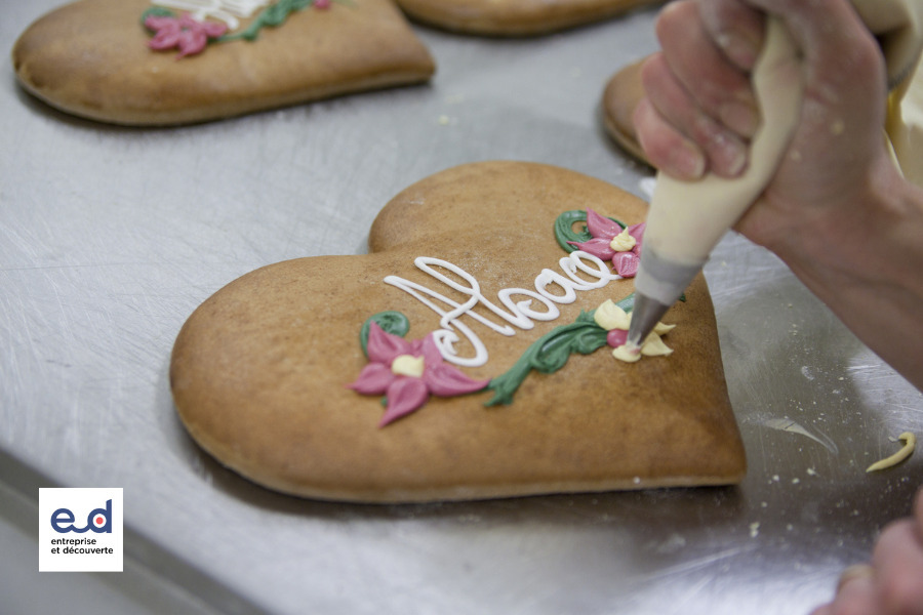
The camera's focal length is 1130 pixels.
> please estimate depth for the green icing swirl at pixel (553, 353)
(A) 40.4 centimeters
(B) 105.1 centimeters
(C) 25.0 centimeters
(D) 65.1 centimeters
A
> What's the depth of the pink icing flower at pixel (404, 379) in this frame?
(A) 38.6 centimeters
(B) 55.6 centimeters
A
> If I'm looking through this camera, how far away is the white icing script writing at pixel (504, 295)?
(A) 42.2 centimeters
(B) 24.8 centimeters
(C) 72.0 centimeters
A
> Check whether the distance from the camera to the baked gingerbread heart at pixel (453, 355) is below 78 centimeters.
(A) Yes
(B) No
A
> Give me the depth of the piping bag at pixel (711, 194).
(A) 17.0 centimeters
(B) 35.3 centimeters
B
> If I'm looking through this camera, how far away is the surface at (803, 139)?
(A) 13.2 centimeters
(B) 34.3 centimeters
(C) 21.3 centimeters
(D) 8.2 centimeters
B
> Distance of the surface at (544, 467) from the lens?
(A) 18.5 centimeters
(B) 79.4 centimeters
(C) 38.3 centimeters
C
